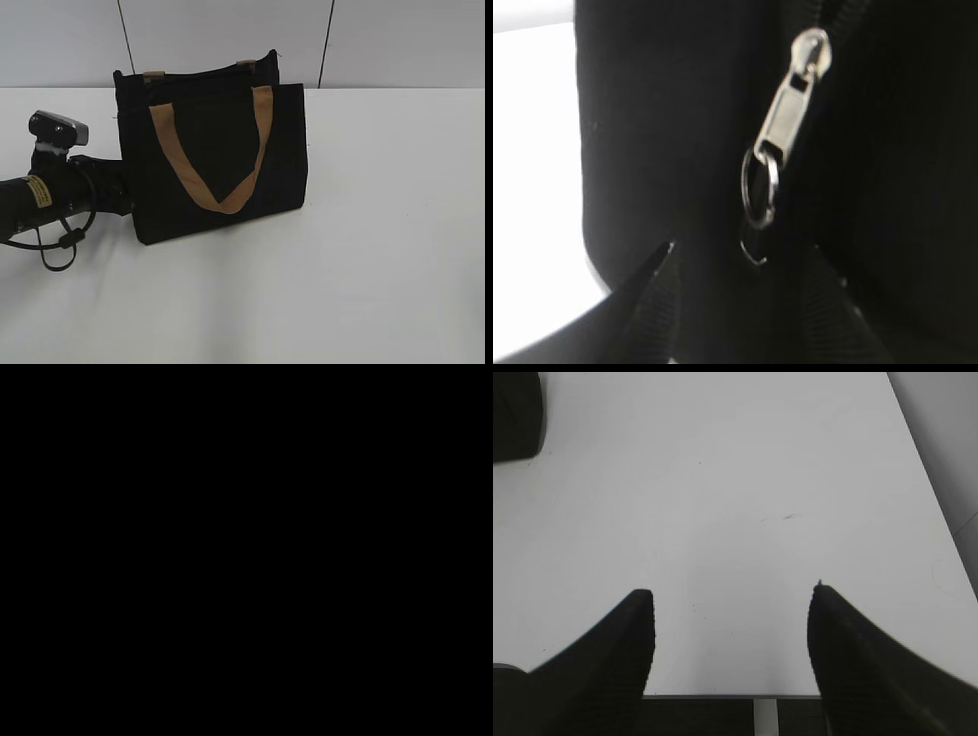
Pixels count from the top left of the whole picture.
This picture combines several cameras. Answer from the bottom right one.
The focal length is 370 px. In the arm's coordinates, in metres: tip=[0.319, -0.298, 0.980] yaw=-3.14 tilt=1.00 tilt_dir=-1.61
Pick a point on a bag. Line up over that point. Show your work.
Bag: pixel (515, 414)
Going straight down, the gripper lands at: (715, 705)
Error right in the picture ~ -0.181 m
Error up in the picture ~ 0.233 m
Picture right, in the arm's axes = (cos(yaw), sin(yaw)) = (cos(-3.14), sin(-3.14)) = (-1.000, -0.002)
Picture up, in the arm's axes = (-sin(yaw), cos(yaw)) = (0.002, -1.000)
Move = error right * picture right + error up * picture up = -0.181 * (-1.000, -0.002) + 0.233 * (0.002, -1.000) = (0.181, -0.233) m
Target = tip + move = (0.319, -0.298) + (0.181, -0.233) = (0.500, -0.531) m
Distance to move = sqrt(0.181**2 + (-0.233)**2) = 0.295 m
Already lined up (within 0.02 m)? 0.295 >= 0.02, so no
